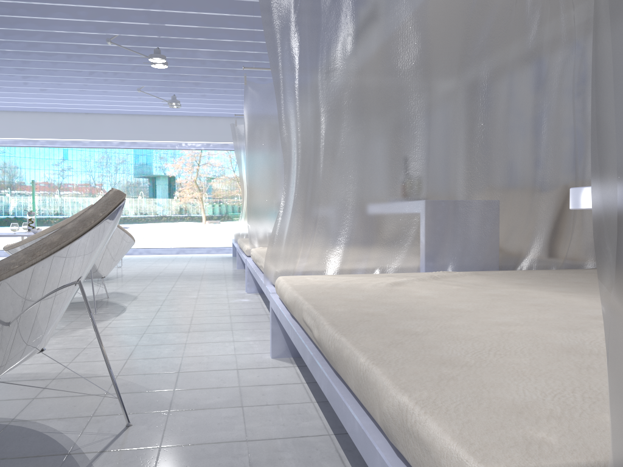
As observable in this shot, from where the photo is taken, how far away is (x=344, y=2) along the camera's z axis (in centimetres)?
259

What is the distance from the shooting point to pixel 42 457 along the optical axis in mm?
1497

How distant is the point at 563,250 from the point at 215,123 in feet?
25.3

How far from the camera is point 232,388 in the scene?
209 cm

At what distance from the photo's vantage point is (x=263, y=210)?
479 cm

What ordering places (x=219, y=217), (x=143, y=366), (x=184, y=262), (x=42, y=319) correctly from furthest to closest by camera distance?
(x=219, y=217), (x=184, y=262), (x=143, y=366), (x=42, y=319)

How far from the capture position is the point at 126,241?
13.4 feet

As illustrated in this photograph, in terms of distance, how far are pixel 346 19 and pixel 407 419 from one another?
2.24 m

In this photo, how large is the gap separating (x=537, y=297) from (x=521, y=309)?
262mm

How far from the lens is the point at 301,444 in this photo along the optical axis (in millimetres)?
1574

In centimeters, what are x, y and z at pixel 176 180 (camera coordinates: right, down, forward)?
(-280, -111, 1123)

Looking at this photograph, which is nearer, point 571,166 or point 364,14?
point 364,14

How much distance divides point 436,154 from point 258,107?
241cm

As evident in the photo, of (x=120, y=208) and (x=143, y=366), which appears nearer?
(x=120, y=208)

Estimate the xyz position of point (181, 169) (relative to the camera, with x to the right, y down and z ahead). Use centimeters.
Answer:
(-270, -134, 1123)

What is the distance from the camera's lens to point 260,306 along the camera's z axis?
400 cm

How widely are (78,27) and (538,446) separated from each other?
5.68 meters

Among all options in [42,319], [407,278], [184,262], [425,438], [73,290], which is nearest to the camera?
[425,438]

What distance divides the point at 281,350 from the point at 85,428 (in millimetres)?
1020

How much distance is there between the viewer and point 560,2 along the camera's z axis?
279 centimetres

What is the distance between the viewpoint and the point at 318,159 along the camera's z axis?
2.62m

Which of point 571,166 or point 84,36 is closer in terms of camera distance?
point 571,166

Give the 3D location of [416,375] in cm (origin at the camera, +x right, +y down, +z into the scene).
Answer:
(18, 24, 90)
